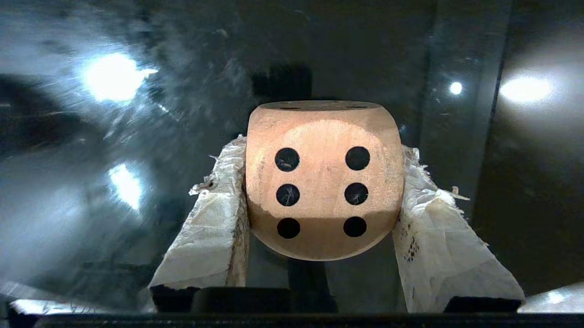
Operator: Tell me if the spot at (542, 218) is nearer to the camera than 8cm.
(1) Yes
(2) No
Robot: 2
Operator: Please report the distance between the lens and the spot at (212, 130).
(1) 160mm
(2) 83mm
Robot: 1
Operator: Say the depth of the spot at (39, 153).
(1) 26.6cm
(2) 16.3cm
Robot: 2
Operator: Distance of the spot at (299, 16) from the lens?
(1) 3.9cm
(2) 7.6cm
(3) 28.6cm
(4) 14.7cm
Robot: 4
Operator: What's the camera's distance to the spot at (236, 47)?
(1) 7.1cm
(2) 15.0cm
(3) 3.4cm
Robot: 2
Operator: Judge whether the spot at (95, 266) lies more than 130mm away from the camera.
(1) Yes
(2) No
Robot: 1
